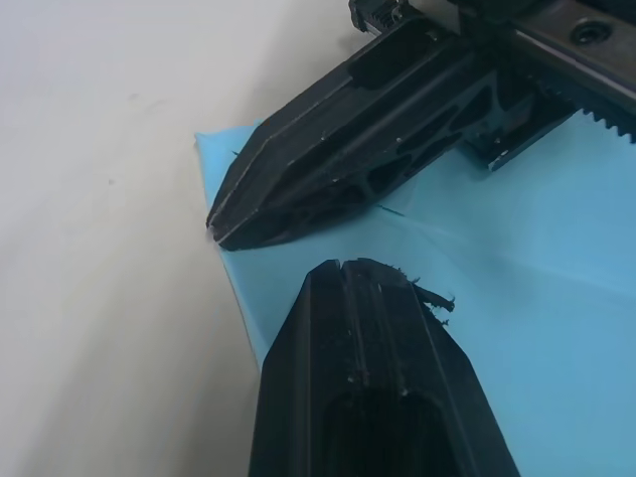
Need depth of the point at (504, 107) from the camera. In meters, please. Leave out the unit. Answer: 0.090
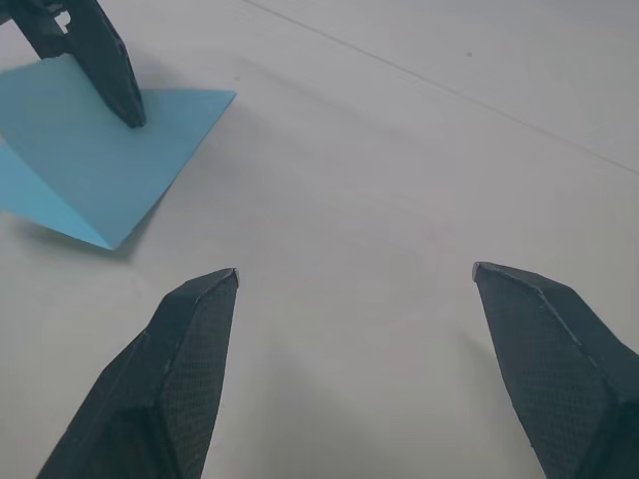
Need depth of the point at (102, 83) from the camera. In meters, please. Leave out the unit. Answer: 0.193
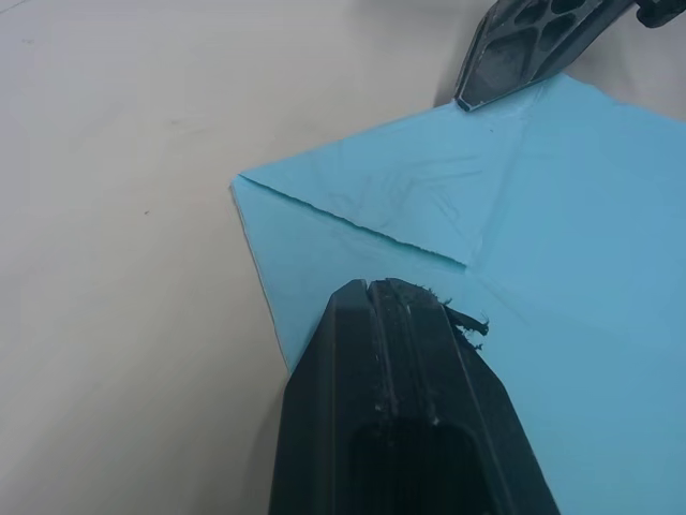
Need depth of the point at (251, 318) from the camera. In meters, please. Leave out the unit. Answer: 0.096
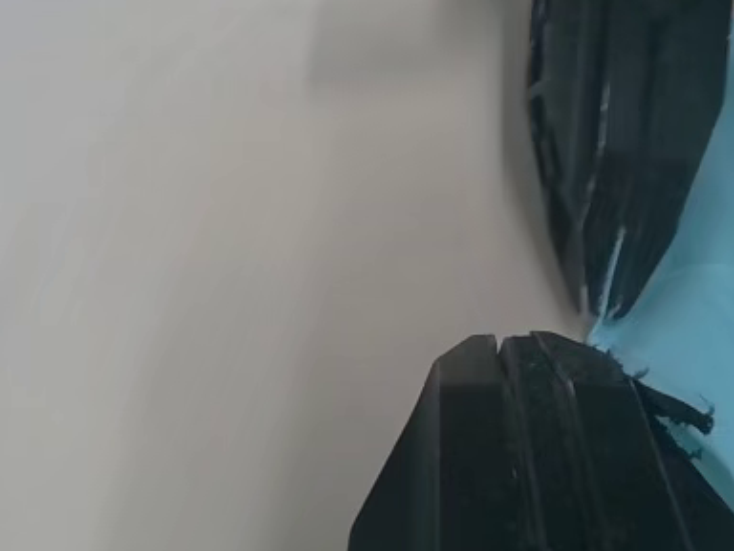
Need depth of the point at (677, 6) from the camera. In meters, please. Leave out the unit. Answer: 0.114
